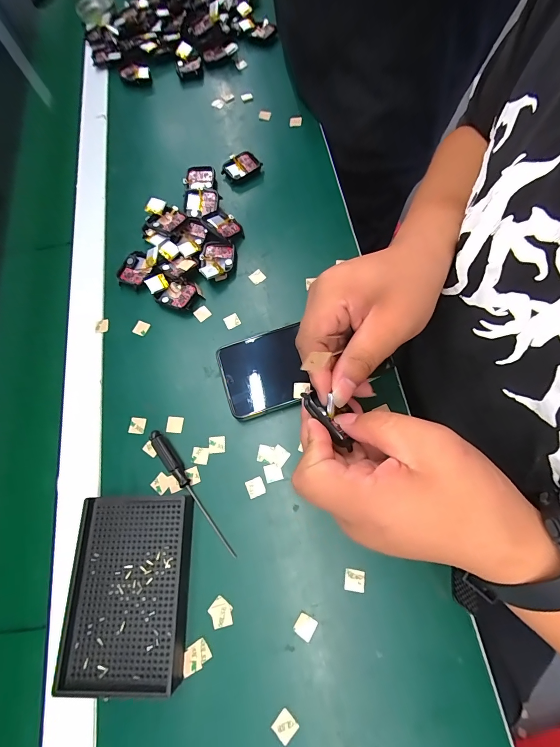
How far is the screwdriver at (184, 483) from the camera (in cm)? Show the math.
Opposite edges: (155, 430), (233, 556)
True size across the line of sight ≈ 13.3 cm
Size in pixels = √((233 − 155)² + (556 − 430)²) = 148 px
Focal length ≈ 340 px
Distance = focal length × true size / size in pixels = 340 × 13.3 / 148 = 30.6 cm
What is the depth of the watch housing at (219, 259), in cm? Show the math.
Opposite edges: (217, 242), (217, 281)
True size across the line of sight ≈ 4.5 cm
Size in pixels = 281 − 242 = 39 px
Distance = focal length × true size / size in pixels = 340 × 4.5 / 39 = 39.2 cm
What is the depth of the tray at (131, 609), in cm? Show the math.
Opposite edges: (131, 496), (115, 697)
True size across the line of sight ≈ 16.5 cm
Size in pixels = √((131 − 115)² + (697 − 496)²) = 202 px
Distance = focal length × true size / size in pixels = 340 × 16.5 / 202 = 27.8 cm
